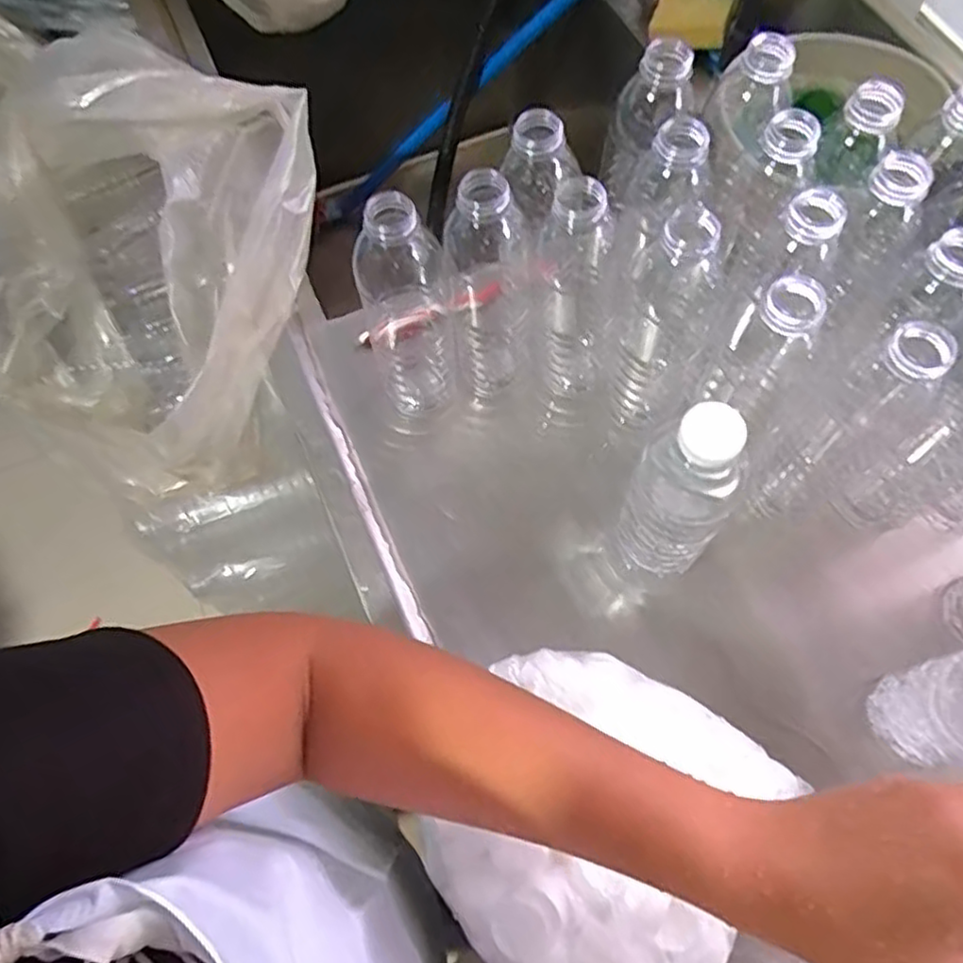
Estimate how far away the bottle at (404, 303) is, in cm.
50.7
